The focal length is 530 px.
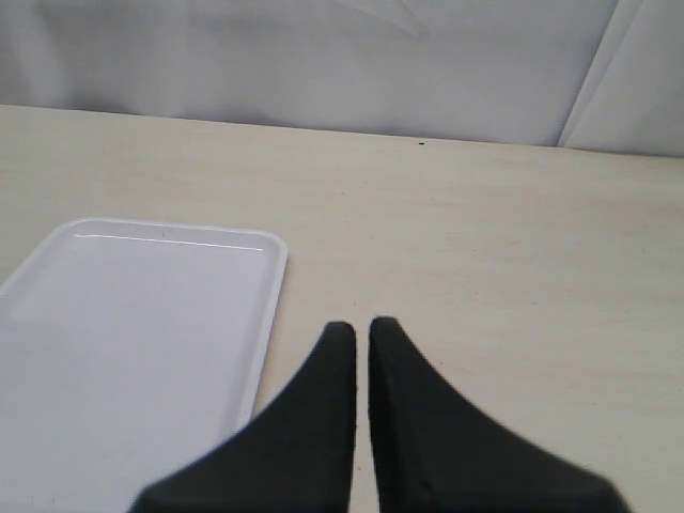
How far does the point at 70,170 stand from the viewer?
554 mm

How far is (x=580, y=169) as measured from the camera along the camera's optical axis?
62.7cm

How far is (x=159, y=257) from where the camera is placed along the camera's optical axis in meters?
0.45

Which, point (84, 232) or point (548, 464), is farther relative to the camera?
point (84, 232)

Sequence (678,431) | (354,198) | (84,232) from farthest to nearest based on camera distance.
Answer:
(354,198) > (84,232) > (678,431)

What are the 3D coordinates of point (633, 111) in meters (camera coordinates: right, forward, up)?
(0.343, 0.623, 0.145)

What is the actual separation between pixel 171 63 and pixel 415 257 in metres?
0.40

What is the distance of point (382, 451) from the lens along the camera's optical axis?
96 millimetres

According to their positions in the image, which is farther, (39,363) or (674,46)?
(674,46)

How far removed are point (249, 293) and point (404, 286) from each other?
12.6 centimetres

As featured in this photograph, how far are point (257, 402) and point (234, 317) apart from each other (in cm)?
7.9

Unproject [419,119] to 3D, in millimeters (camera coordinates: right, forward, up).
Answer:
(98, 659, 145)

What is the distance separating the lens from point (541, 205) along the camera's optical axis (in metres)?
0.55

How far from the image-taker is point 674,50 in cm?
57.6

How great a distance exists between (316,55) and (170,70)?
186 millimetres

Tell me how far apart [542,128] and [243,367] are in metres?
0.48

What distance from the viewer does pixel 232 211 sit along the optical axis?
50.9cm

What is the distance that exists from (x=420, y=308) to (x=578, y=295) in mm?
136

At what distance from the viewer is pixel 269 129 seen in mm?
669

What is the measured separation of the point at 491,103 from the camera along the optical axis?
637mm

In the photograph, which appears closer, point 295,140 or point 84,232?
point 84,232

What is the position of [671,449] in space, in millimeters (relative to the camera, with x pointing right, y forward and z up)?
(202, 325, -131)

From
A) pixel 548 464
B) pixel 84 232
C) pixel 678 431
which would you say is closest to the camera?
pixel 548 464
